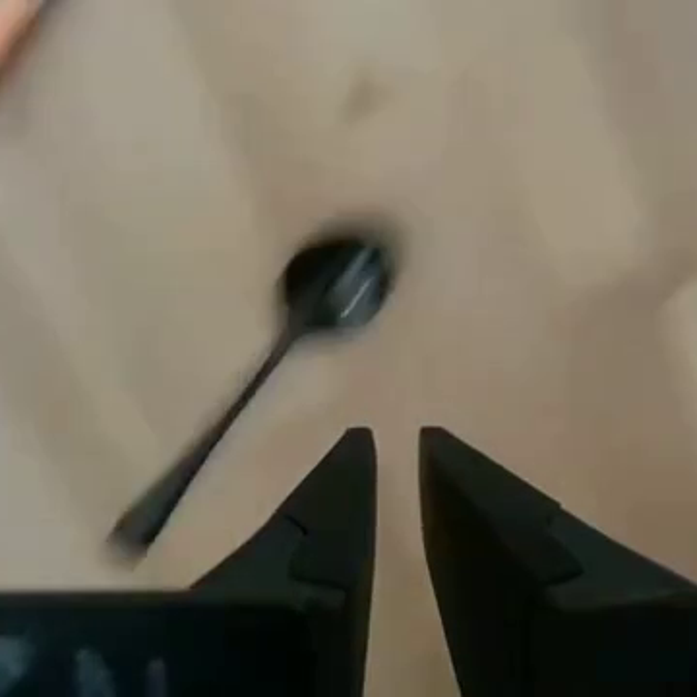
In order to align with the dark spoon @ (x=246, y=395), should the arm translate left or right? left
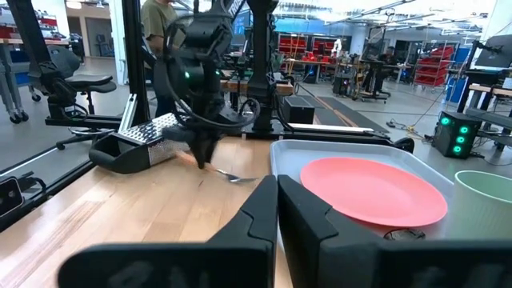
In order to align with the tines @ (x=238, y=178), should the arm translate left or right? left
